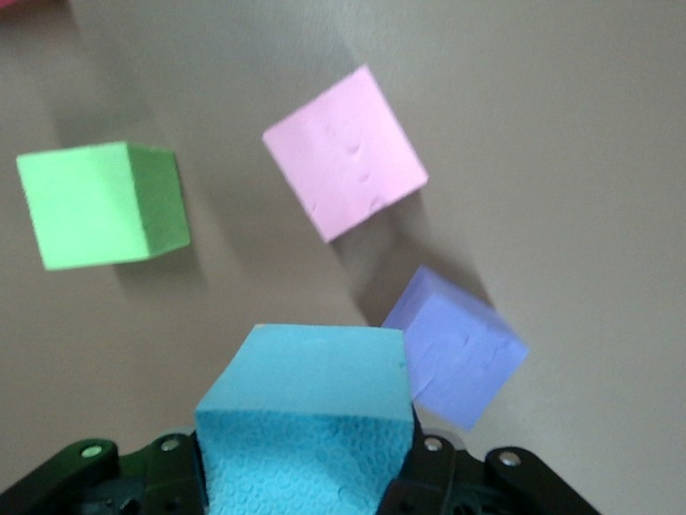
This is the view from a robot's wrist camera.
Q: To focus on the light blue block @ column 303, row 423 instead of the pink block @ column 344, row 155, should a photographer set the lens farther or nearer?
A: nearer
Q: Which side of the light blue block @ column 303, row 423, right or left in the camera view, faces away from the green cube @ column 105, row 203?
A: right
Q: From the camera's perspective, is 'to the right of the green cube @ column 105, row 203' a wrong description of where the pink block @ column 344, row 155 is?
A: no
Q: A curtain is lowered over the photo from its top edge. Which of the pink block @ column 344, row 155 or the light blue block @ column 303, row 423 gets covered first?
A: the pink block
